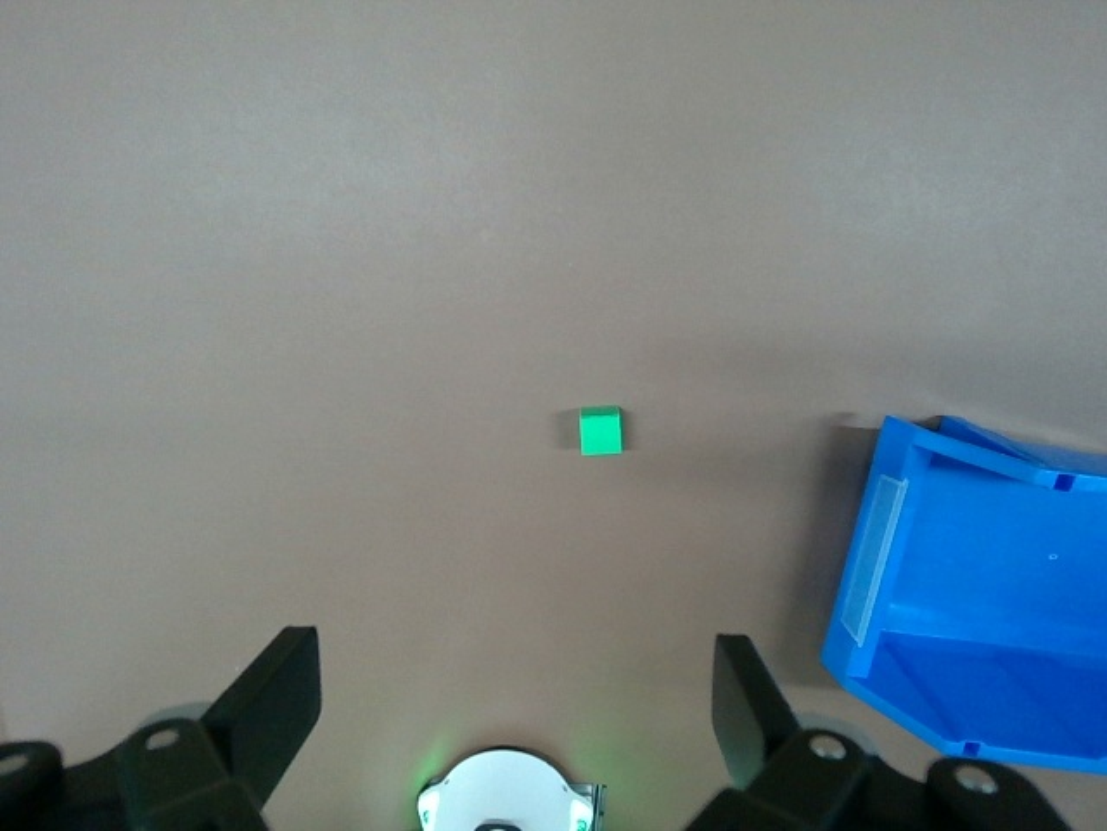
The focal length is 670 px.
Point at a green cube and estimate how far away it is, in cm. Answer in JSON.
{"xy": [601, 423], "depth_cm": 58.0}
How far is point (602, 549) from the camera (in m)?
0.642
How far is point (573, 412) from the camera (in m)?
0.611
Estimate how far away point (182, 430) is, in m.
0.629
